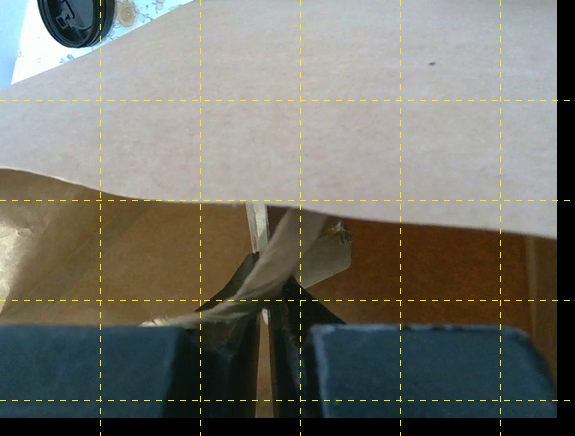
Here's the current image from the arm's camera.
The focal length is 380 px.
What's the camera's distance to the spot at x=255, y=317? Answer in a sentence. Its depth is about 9 cm.
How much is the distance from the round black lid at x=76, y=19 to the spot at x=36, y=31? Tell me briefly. Best guess: 10 cm.
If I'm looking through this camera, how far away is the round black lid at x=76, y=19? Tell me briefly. 43 cm from the camera.
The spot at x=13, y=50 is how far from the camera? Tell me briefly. Looks like 52 cm.
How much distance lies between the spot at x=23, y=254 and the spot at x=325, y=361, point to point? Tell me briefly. Looks like 23 cm.
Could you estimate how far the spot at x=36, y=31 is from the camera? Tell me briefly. Around 49 cm.
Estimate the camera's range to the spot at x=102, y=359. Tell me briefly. Maybe 3 cm.
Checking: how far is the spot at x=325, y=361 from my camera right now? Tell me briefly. Approximately 3 cm.
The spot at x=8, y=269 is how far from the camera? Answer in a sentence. Its depth is about 20 cm.
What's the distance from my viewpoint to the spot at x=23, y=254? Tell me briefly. About 21 cm from the camera.
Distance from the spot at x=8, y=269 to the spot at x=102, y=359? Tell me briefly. Somewhere around 22 cm.
